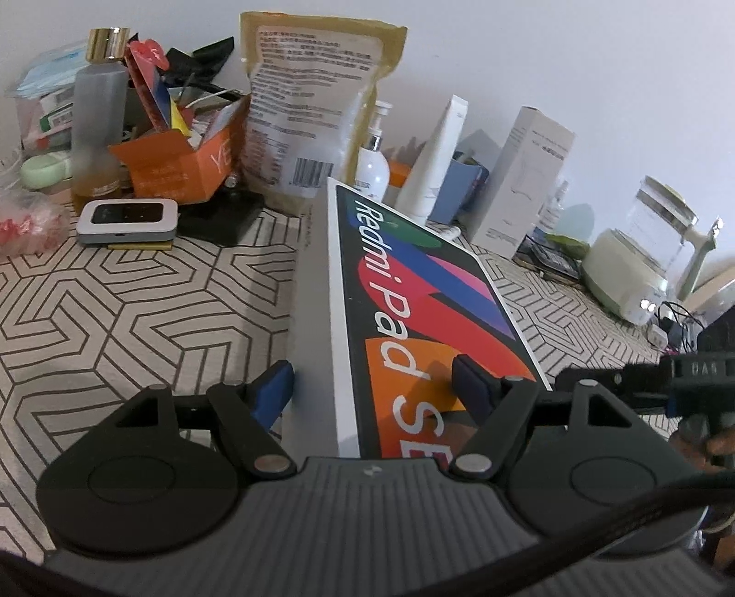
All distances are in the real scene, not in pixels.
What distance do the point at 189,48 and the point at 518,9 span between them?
1.623 ft

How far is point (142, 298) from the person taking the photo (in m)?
0.21

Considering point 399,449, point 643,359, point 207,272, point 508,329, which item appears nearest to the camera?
point 399,449

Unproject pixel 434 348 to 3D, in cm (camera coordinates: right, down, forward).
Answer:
(3.1, 3.1, 16.4)

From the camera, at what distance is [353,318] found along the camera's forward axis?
148 millimetres

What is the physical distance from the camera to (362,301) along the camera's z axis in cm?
16.1

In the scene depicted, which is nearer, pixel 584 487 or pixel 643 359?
pixel 584 487

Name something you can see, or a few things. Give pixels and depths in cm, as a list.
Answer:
- kettle (643, 256): 41.9 cm
- white carton (524, 174): 41.1 cm
- white tube (437, 155): 37.1 cm
- white Redmi Pad SE box (414, 293): 19.3 cm
- brown pouch (317, 105): 30.2 cm
- pump bottle (375, 160): 38.1 cm

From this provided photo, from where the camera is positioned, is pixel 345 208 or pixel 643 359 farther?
pixel 643 359

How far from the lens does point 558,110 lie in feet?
1.52

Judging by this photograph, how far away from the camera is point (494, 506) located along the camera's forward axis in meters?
0.05

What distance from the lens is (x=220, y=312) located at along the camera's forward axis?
0.740ft

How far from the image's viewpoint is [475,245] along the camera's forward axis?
481 mm

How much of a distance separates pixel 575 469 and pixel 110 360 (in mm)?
227

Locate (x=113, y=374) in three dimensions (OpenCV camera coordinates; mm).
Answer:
(-152, 53, 155)

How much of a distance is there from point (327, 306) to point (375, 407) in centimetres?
5.0

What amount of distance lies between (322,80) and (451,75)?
0.24m

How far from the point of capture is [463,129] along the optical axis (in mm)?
480
